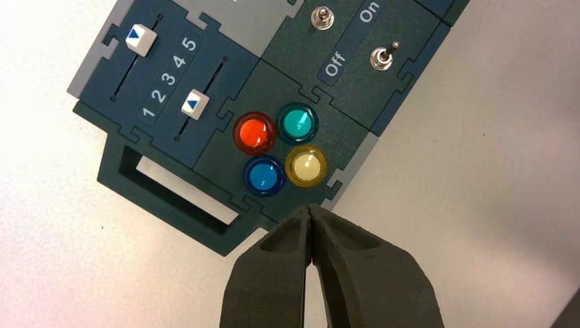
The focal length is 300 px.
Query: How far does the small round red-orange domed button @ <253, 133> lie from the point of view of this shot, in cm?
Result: Maybe 22.0 cm.
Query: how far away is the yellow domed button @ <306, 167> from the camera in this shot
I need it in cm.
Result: The depth is 22.4 cm.
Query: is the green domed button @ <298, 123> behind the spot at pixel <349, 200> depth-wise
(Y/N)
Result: N
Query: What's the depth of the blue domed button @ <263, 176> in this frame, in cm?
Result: It's 22.4 cm away.
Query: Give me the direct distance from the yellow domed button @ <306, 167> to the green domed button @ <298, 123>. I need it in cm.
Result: approx 3.3 cm
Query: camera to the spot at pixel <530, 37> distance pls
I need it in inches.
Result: That's 12.3 in.
